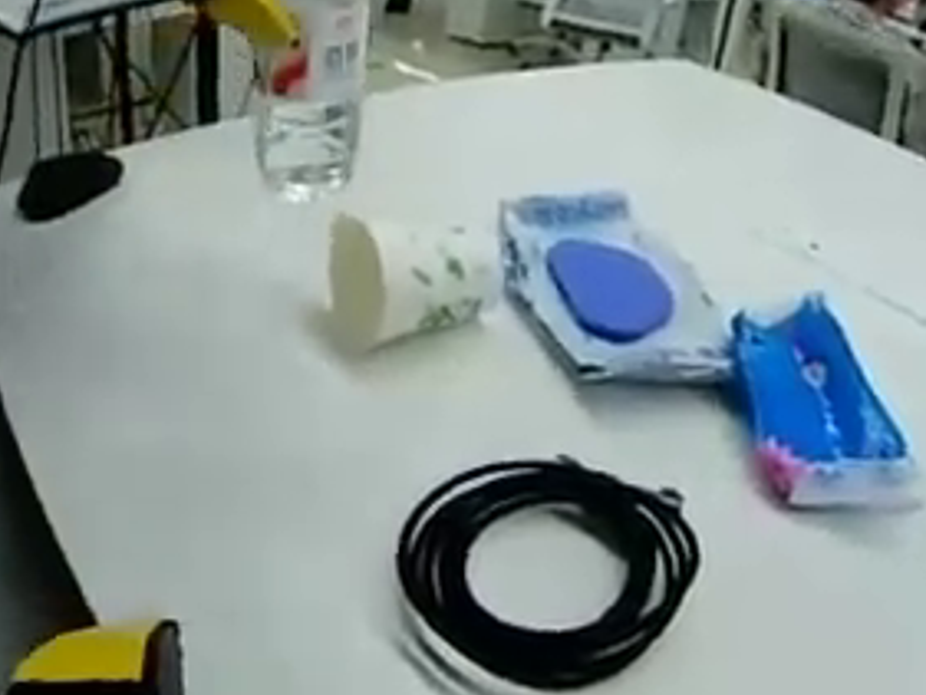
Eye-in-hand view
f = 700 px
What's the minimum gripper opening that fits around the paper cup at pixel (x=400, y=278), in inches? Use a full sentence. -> The real width of the paper cup at pixel (x=400, y=278) is roughly 2.3 inches.
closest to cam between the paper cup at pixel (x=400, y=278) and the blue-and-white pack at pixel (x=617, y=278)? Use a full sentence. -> Looking at the paper cup at pixel (x=400, y=278) and the blue-and-white pack at pixel (x=617, y=278), what sits nearer the lens is the paper cup.
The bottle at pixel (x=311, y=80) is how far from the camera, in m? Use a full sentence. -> From where the picture was taken, the bottle at pixel (x=311, y=80) is about 0.310 meters away.
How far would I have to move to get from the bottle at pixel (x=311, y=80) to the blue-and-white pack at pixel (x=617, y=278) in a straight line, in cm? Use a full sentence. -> Measured point to point, the bottle at pixel (x=311, y=80) and the blue-and-white pack at pixel (x=617, y=278) are 24.0 centimeters apart.
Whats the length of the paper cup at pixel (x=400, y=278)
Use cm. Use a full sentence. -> The physical length of the paper cup at pixel (x=400, y=278) comes to roughly 9.5 centimeters.
